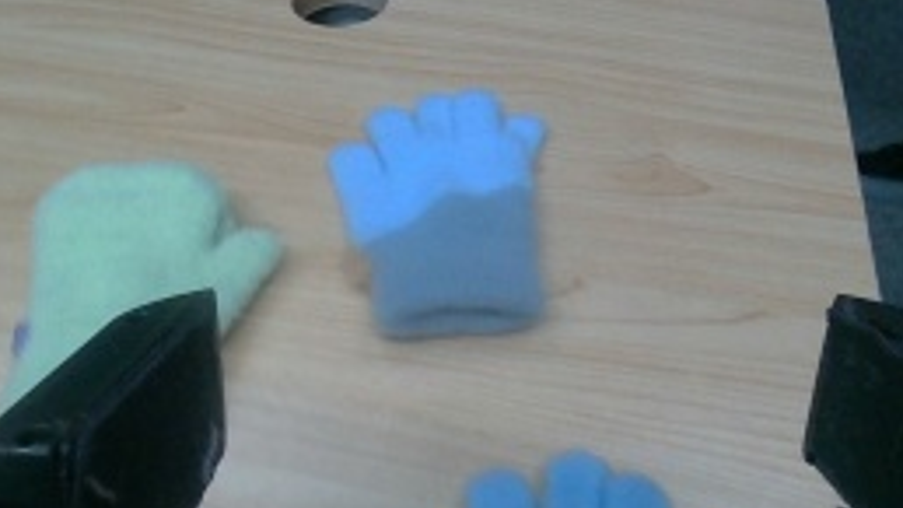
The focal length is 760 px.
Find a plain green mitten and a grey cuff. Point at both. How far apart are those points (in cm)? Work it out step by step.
Plain green mitten: pixel (127, 250), depth: about 25.5 cm
Grey cuff: pixel (442, 211), depth: about 27.8 cm
Offset across the image: about 10.7 cm
Depth offset = 27.8 - 25.5 = 2.3 cm
Straight-line distance = sqrt(offset across the image^2 + depth offset^2) = sqrt(10.7^2 + 2.3^2) = 10.9 cm
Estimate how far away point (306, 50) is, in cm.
36.6
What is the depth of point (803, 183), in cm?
30.9
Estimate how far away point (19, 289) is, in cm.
27.3
